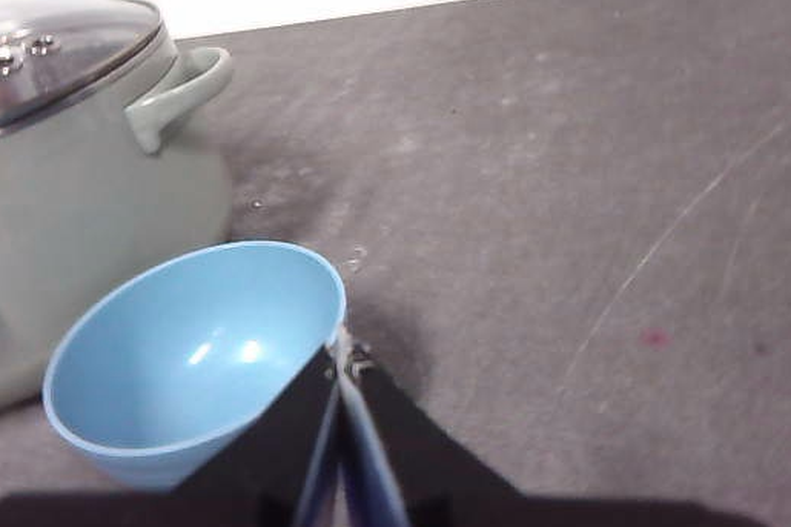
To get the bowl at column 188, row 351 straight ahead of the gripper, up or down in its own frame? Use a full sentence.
In the tool frame, the vertical direction toward the bowl at column 188, row 351 is down.
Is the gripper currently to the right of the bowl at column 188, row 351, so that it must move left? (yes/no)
yes
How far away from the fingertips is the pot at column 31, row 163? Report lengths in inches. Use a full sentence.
The distance from the fingertips to the pot is 8.1 inches.
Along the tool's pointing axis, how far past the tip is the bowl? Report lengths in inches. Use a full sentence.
For the fingertips to be even with the bowl, the arm must advance 6.4 inches.
